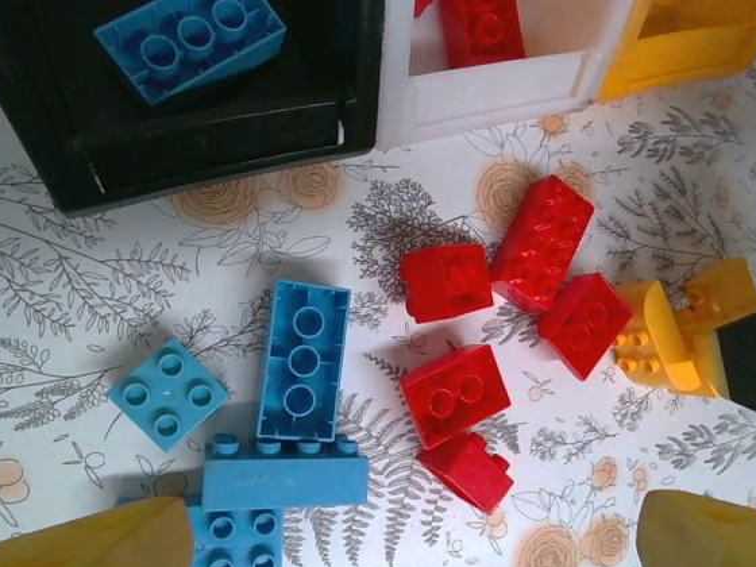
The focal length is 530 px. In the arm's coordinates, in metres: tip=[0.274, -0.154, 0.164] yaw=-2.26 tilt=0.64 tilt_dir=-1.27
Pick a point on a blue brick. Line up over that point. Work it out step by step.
Blue brick: pixel (170, 392)
Where the gripper would land: (292, 433)
Gap right in the image ≈ -0.045 m
Gap up in the image ≈ 0.017 m
Image right, in the arm's axes = (cos(yaw), sin(yaw)) = (cos(-2.26), sin(-2.26)) = (-0.636, -0.772)
Image up, in the arm's axes = (-sin(yaw), cos(yaw)) = (0.772, -0.636)
Move = gap right · image right + gap up · image up = -0.045 · (-0.636, -0.772) + 0.017 · (0.772, -0.636) = (0.042, 0.024) m
Target = tip + move = (0.274, -0.154) + (0.042, 0.024) = (0.316, -0.130) m
Distance to move = √(0.042² + 0.024²) = 0.048 m
Lined up to begin with (within 0.02 m)? 0.048 ≥ 0.02, so no
